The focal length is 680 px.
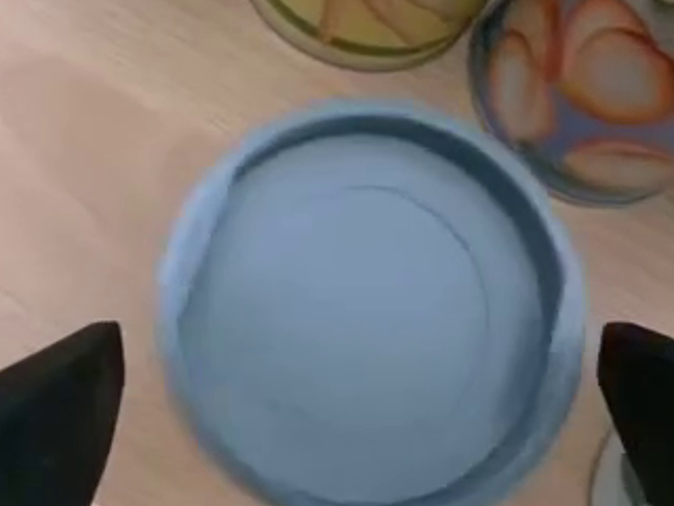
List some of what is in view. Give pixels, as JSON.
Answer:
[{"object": "short can", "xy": [363, 315]}]

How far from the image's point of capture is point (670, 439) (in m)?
0.09

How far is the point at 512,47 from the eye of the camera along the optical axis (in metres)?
0.16

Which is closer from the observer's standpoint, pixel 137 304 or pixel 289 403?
pixel 289 403

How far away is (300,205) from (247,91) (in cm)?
5.2

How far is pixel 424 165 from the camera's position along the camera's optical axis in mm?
142

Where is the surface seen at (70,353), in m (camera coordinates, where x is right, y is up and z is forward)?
(-0.036, -0.013, 0.090)

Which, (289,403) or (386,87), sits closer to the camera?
(289,403)

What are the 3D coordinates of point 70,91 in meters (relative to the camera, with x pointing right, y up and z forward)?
(-0.066, 0.040, 0.165)

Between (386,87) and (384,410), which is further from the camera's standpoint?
(386,87)

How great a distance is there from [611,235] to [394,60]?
0.07 metres

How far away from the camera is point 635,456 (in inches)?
3.98

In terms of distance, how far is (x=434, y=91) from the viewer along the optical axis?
18.0cm

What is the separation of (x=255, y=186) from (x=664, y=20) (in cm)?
7.9

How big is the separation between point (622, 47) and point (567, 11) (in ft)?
0.05

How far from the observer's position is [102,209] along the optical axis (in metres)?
0.16

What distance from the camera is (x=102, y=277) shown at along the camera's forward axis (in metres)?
0.16

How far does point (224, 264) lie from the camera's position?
5.12 inches
